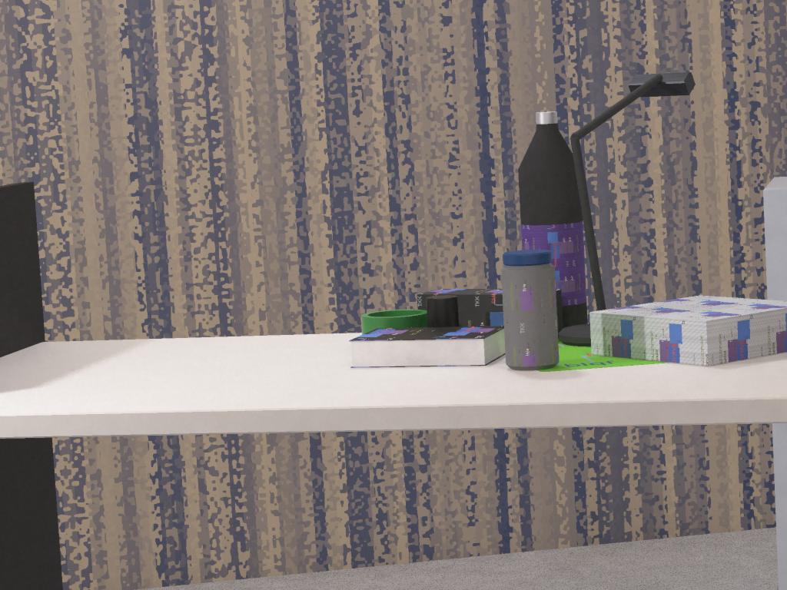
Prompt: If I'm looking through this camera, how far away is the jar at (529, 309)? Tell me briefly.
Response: Its depth is about 2.89 metres.

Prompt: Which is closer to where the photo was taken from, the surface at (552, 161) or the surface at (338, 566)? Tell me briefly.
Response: Should be the surface at (552, 161).

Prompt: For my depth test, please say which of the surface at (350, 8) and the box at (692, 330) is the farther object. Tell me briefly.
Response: I'd go with the surface at (350, 8).

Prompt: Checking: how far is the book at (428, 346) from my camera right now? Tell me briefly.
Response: 2.99 metres.

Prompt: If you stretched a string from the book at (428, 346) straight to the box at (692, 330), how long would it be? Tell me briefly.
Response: About 0.35 metres.

